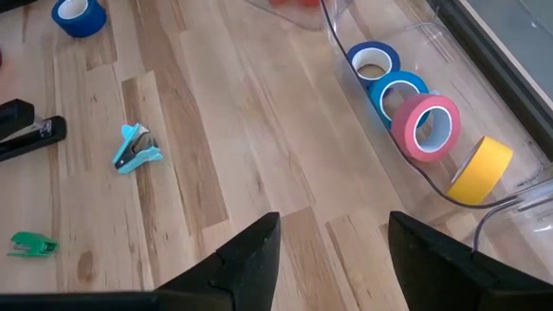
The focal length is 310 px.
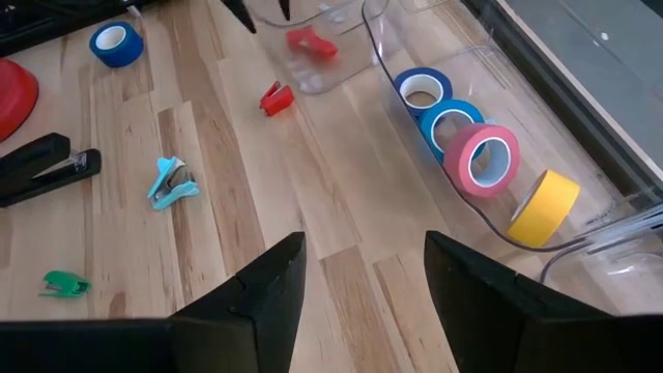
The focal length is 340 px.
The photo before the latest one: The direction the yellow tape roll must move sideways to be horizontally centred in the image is left.
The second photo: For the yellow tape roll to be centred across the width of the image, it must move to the left.
